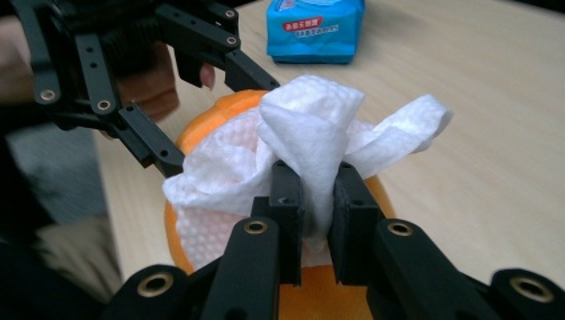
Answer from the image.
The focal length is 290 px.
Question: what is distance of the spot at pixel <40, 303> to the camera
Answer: About 25.8 cm from the camera.

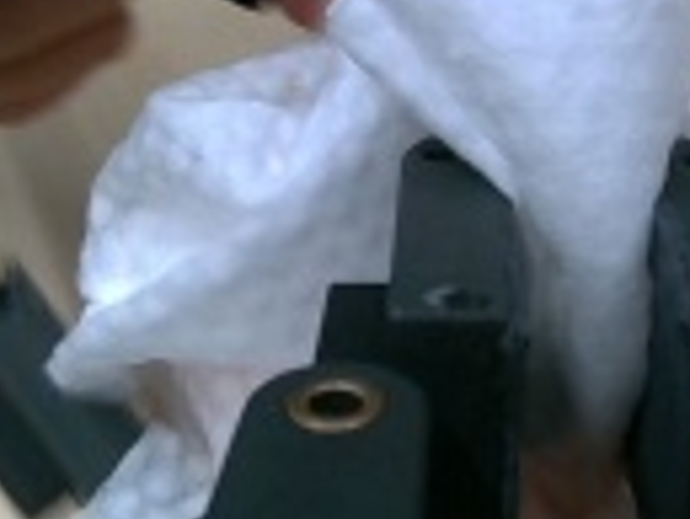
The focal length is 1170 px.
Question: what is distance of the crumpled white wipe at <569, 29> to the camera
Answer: About 8.1 cm from the camera.

